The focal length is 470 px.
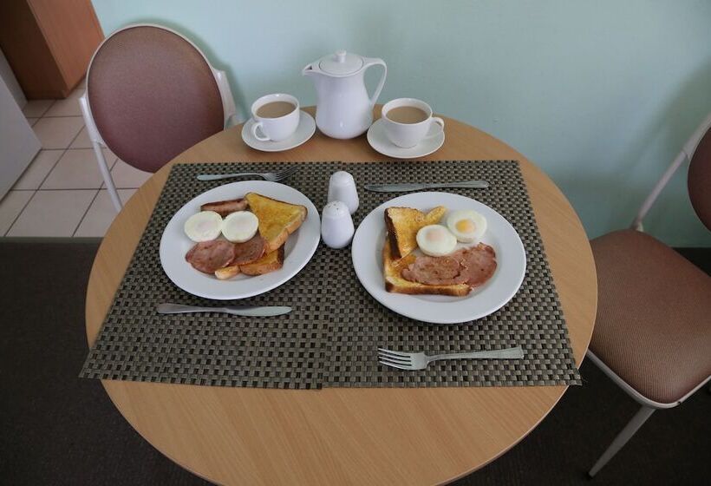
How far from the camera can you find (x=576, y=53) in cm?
132

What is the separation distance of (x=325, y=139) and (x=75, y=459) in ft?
3.94

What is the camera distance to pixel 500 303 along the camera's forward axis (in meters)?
0.75

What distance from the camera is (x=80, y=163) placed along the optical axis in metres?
2.41

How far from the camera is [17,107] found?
2.32 metres

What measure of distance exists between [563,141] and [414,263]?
99 centimetres

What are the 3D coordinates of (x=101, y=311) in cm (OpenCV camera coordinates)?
(-44, 12, 81)

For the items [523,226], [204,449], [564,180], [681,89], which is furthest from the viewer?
[564,180]

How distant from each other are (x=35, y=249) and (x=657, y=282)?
231 centimetres

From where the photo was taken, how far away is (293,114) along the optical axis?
107cm

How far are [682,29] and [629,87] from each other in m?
0.18

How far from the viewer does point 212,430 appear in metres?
0.66

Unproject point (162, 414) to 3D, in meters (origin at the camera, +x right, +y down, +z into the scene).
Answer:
(-0.28, 0.25, 0.68)

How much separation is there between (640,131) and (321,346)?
1.29m

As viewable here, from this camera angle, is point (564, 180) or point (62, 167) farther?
point (62, 167)

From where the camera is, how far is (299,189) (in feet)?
3.30

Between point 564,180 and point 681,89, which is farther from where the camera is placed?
point 564,180

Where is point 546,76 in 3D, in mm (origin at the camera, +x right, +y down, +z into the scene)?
(570, -495, 1388)

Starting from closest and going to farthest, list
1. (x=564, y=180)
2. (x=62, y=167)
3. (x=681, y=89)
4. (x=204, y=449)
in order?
(x=204, y=449), (x=681, y=89), (x=564, y=180), (x=62, y=167)

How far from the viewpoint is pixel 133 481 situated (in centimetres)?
133

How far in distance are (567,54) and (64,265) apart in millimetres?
2022

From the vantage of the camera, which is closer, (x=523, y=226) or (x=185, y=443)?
(x=185, y=443)

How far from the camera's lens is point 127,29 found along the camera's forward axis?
1305 millimetres
